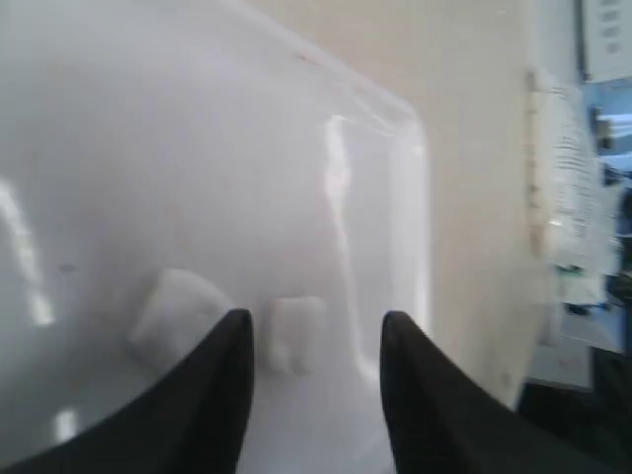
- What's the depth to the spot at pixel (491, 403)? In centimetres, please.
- Approximately 7.8 centimetres.
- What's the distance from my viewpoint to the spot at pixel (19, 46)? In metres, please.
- The camera is 0.111 metres from the spot at pixel (19, 46).
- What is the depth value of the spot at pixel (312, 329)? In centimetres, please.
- It's about 20.0 centimetres away.
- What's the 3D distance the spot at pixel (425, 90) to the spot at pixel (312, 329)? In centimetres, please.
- About 20.8 centimetres apart.
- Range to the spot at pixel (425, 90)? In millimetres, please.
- Estimated at 339 millimetres.
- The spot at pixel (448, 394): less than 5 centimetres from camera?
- No.
